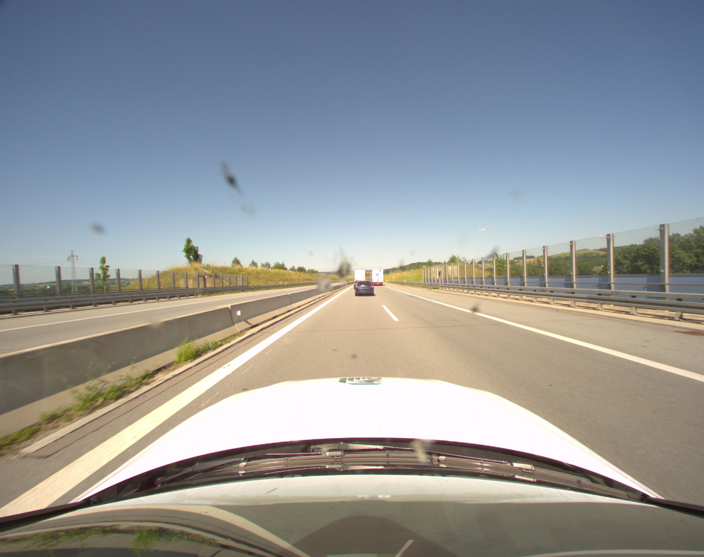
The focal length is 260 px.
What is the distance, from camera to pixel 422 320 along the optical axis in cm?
967

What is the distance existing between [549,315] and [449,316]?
3906 millimetres

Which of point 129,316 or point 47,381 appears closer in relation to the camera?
point 47,381

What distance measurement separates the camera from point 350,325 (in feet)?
29.0

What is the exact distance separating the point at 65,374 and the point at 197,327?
8.38 ft

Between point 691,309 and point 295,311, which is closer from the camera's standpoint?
point 691,309

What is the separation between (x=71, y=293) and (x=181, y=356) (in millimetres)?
19759

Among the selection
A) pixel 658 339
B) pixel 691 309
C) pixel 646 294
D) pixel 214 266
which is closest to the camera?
pixel 658 339

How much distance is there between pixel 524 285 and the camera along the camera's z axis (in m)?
17.8

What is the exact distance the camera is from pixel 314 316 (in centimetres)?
1084

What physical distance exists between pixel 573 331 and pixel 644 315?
431cm

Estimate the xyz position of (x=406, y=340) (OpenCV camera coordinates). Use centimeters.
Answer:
(122, 154, 650)

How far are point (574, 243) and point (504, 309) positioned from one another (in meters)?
5.28

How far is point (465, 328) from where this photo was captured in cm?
794

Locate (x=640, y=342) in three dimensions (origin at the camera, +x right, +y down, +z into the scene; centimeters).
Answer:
(643, 146, 596)

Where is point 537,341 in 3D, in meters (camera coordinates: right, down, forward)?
(4.20, 1.48, 6.15)

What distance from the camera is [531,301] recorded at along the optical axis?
14758mm

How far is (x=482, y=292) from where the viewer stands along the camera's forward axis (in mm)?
22984

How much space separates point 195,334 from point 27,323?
1263 cm

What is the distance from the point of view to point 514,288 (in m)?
19.1

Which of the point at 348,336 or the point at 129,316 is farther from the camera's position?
the point at 129,316

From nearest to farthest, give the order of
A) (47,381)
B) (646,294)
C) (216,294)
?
(47,381) → (646,294) → (216,294)

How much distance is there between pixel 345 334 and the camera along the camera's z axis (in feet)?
23.9
